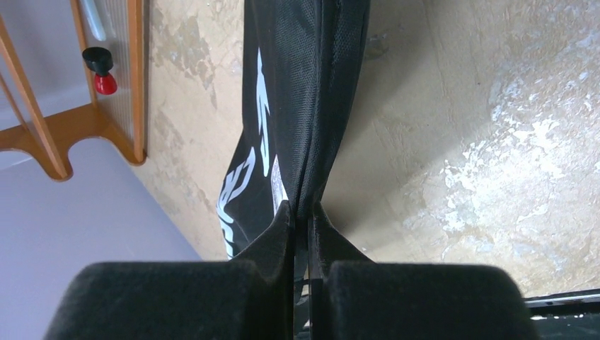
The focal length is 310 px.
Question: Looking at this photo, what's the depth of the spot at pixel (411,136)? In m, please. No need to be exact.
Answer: Roughly 0.26 meters.

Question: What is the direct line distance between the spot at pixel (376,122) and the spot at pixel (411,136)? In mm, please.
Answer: roughly 33 millimeters

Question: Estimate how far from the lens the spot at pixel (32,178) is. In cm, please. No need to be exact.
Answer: I'd estimate 77 centimeters.

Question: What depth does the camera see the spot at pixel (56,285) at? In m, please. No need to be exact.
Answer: 0.70 meters, roughly.

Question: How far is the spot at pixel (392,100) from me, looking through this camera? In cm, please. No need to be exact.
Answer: Somewhere near 25 centimeters.

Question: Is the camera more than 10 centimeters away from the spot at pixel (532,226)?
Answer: yes

